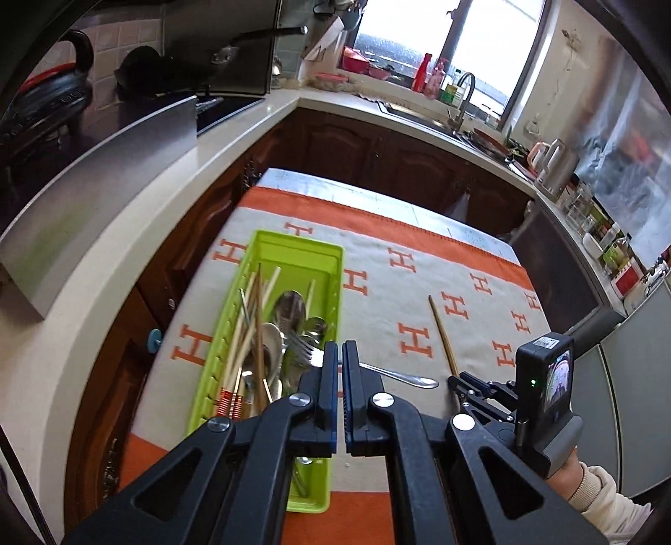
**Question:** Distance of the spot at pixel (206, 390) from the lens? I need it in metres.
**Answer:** about 0.192m

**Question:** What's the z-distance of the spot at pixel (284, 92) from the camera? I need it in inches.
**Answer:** about 29.4in

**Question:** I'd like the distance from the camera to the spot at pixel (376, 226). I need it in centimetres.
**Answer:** about 46.2cm

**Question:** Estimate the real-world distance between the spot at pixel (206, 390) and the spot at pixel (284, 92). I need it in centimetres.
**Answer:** about 97.1cm

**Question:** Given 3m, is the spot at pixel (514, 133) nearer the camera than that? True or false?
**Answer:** true

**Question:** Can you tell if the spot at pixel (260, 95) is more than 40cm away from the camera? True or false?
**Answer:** true

